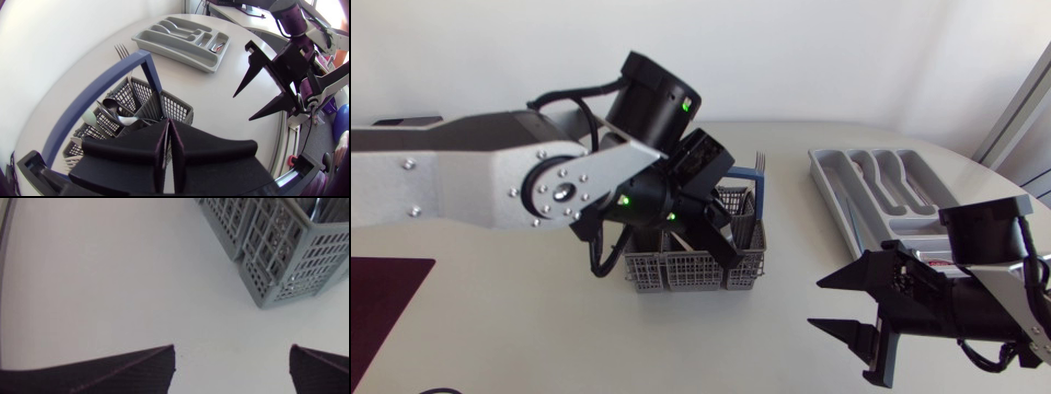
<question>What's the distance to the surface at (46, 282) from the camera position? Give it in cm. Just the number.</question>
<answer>25.8</answer>
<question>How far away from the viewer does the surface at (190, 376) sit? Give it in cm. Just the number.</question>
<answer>21.3</answer>
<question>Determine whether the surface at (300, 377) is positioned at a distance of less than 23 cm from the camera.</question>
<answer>yes</answer>
